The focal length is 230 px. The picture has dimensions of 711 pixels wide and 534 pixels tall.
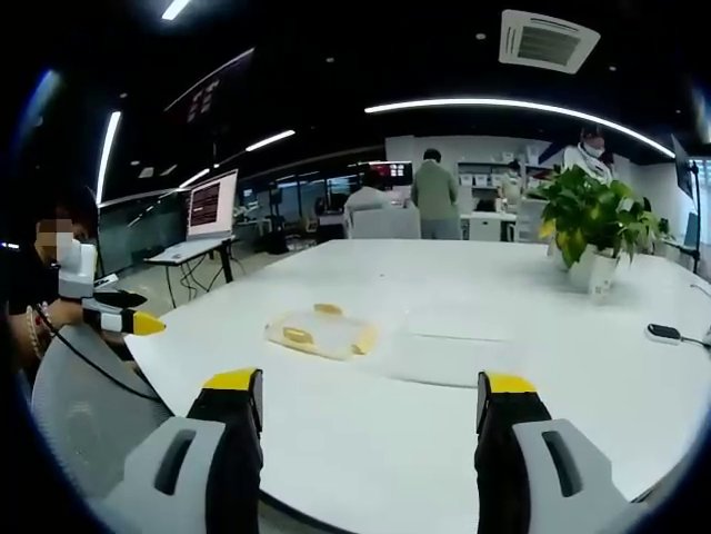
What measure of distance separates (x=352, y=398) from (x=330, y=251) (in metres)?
0.859

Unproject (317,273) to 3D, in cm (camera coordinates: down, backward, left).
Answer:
(0.7, -75.7, 15.3)

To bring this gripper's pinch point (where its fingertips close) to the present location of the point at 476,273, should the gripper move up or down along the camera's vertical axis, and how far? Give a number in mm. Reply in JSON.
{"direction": "up", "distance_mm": 49}

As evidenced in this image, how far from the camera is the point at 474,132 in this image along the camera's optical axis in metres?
4.609

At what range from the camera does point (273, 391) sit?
26.0 cm

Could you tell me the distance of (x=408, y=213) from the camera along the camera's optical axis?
5.049ft

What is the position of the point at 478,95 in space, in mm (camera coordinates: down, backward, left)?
(-3316, -3118, -2152)

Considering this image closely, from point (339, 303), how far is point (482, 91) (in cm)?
488.7

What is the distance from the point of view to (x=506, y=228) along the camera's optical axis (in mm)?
2646

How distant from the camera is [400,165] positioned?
3.304 m

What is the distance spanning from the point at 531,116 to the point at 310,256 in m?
6.193

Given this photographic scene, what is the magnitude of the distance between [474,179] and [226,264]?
5.410 metres

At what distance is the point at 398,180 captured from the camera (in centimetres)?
335.8

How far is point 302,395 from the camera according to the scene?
25.4 cm

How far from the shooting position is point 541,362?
24.7cm

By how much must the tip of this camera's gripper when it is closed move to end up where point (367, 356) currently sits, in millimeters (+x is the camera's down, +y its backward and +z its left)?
(70, -201, 7)

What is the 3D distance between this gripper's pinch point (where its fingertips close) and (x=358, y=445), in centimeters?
12.8

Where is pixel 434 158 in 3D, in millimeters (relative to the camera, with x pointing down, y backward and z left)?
(-1326, -2466, -835)

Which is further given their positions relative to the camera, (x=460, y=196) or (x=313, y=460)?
(x=460, y=196)

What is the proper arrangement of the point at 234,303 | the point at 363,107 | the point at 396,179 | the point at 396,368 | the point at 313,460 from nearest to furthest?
the point at 313,460 → the point at 396,368 → the point at 234,303 → the point at 396,179 → the point at 363,107

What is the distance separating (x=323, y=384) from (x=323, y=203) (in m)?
5.361

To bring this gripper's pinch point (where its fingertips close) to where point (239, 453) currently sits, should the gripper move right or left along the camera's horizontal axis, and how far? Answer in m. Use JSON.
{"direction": "left", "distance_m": 0.054}

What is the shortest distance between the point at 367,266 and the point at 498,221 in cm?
257.2

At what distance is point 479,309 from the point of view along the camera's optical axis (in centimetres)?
42.9

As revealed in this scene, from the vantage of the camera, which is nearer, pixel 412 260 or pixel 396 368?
pixel 396 368

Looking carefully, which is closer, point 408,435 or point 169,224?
point 408,435

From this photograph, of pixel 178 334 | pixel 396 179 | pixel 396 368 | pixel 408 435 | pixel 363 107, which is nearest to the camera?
pixel 408 435
